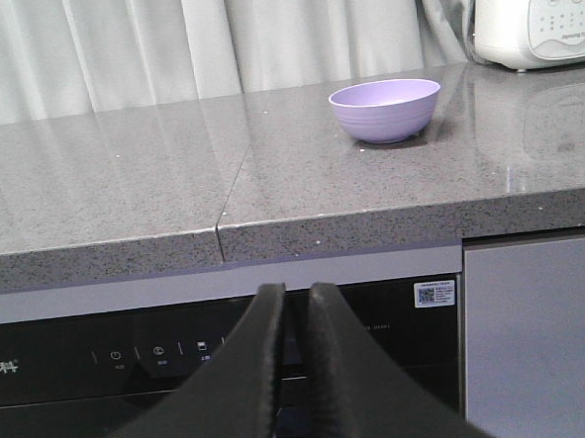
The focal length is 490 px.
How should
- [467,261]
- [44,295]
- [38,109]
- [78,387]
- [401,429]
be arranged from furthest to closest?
[38,109] > [78,387] > [44,295] > [467,261] > [401,429]

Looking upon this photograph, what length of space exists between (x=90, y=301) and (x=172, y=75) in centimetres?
64.6

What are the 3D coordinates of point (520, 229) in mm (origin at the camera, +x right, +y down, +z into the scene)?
(203, 10, 440)

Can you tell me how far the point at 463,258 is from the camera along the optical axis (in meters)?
0.476

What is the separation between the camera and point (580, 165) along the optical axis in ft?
1.497

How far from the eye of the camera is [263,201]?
0.491 metres

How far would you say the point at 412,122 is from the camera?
0.553m

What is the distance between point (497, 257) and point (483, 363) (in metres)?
0.130

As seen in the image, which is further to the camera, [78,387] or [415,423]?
[78,387]

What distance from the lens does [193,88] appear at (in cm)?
103.8

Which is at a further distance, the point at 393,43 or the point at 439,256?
the point at 393,43

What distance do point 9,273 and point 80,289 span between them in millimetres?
65

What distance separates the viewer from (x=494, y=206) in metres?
0.431

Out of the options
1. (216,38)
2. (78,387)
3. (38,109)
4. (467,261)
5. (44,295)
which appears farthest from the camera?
(38,109)

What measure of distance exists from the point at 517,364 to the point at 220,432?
54.0 cm

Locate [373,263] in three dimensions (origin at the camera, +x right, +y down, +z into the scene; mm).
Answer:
(79, 43, 481)

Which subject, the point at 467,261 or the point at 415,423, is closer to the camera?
the point at 415,423

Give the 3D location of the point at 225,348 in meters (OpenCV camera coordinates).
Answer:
(-0.012, 0.023, 0.091)

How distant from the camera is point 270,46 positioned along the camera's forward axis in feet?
3.284

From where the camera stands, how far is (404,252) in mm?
473

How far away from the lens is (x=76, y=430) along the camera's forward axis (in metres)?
0.593

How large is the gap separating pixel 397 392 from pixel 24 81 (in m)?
1.187

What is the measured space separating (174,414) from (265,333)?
31 millimetres
